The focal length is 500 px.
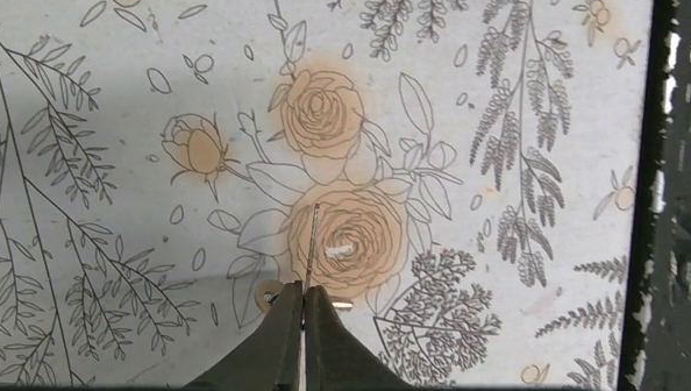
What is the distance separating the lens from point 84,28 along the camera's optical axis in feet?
0.45

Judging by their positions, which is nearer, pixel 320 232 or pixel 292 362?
pixel 292 362

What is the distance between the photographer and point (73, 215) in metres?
0.14

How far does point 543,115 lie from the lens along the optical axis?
17.4 centimetres

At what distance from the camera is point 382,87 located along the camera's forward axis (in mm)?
159

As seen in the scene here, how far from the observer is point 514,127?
17.2 centimetres

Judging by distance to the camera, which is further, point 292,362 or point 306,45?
point 306,45

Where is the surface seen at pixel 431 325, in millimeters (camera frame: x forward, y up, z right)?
(176, -46, 30)

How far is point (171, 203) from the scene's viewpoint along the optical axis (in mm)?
149

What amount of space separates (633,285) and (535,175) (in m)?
0.06

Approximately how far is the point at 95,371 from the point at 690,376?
8.91 inches

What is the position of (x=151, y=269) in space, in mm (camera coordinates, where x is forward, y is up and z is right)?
(151, -23, -60)

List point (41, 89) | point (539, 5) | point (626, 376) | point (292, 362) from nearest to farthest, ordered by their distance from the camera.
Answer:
point (292, 362) < point (41, 89) < point (539, 5) < point (626, 376)

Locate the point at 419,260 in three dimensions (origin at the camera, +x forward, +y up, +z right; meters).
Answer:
(0.171, -0.022, 0.025)

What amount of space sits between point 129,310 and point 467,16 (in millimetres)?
140

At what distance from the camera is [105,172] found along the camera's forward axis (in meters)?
0.14

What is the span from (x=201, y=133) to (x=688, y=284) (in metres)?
0.19

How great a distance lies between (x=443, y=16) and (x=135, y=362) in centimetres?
14.6

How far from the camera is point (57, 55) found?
136 mm

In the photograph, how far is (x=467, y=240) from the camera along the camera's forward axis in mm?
174

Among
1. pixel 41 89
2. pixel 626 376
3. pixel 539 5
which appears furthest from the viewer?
pixel 626 376

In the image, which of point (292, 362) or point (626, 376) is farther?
point (626, 376)

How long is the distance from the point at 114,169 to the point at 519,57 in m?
0.13
